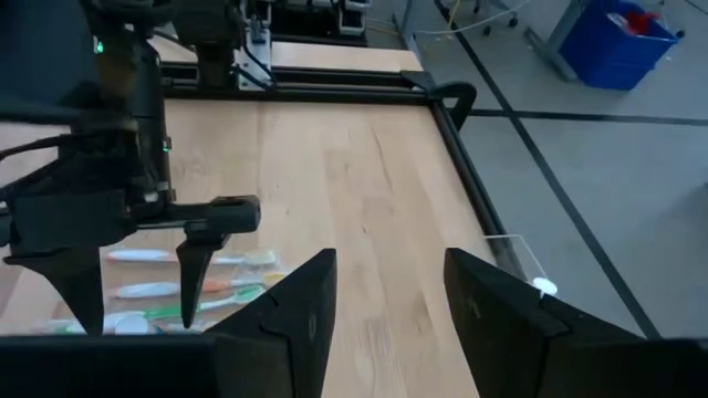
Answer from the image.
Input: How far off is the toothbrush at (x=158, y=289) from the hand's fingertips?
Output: Approx. 34.4 centimeters
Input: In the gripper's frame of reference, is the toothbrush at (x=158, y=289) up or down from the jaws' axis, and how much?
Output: Down 15.9 centimeters
